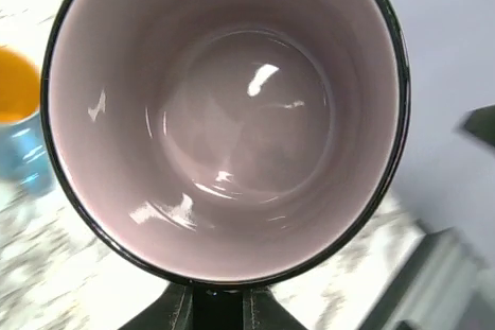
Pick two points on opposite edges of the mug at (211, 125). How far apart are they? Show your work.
True size ≈ 9.0 cm
Endpoints: (43, 125), (407, 125)
Apparent size = 407 − 43 = 364 px
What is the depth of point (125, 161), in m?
0.130
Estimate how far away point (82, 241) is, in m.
0.455
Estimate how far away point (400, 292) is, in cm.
61.6
